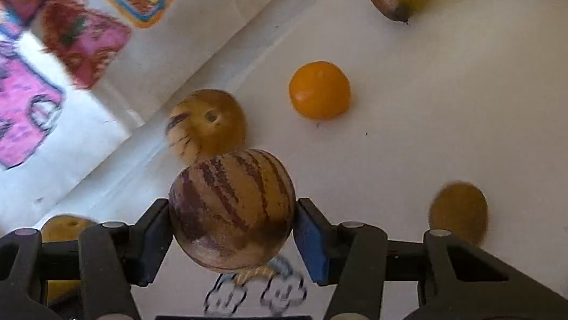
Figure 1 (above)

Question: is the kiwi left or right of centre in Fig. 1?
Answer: Right

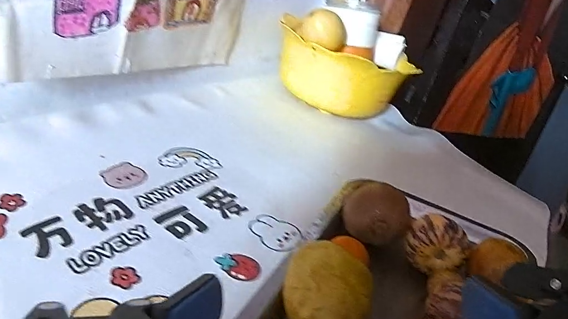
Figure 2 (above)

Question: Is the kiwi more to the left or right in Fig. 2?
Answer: Right

